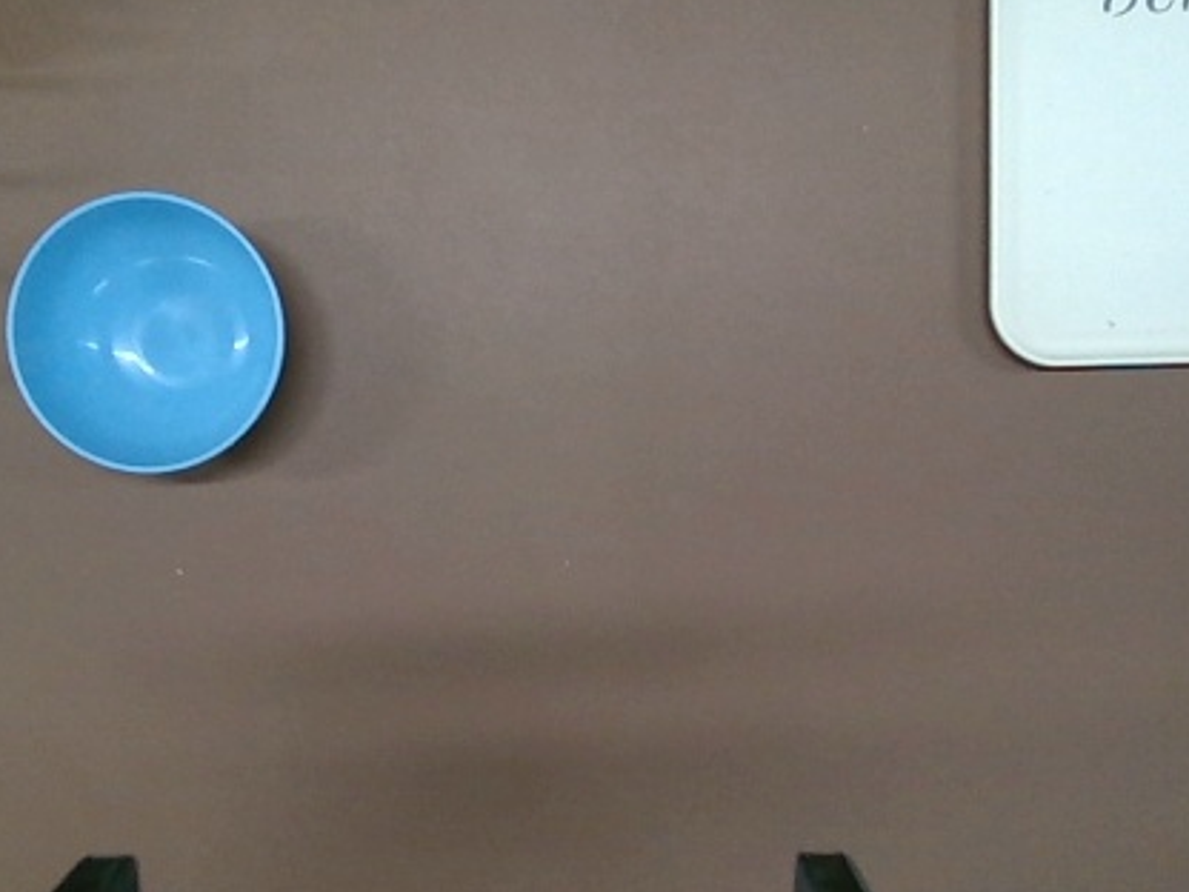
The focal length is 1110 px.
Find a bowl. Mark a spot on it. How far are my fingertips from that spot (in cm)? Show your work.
Where the fingertips would meet: pixel (471, 877), depth ≈ 16.4 cm
Bowl: pixel (147, 315), depth ≈ 56.6 cm
Ahead = object depth − fingertip depth = 56.6 − 16.4 = 40.2 cm
Right of the fingertips ≈ -19.1 cm
Down from the fingertips ≈ -13.5 cm
Straight-line distance = √(ahead² + right² + down²) = √(40.2² + (-19.1)² + (-13.5)²) = 46.5 cm
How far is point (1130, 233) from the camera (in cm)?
56.6
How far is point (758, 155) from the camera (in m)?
0.568
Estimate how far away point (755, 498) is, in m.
0.579
